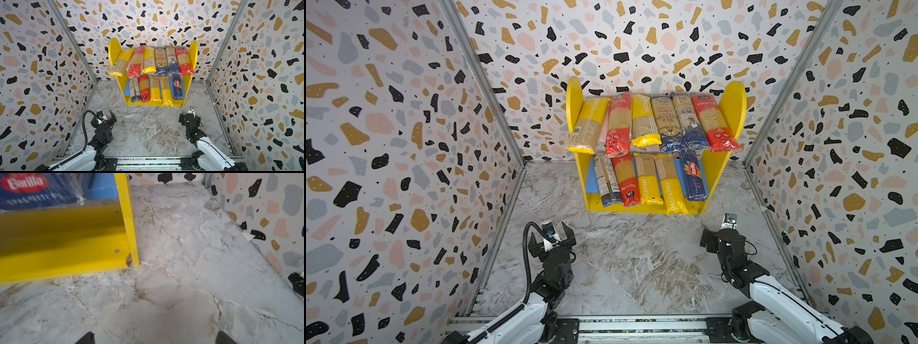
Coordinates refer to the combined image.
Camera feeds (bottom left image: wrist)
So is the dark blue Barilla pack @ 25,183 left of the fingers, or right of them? Confirmed: left.
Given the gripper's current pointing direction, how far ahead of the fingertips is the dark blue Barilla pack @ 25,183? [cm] 4.1 cm along the approach axis.
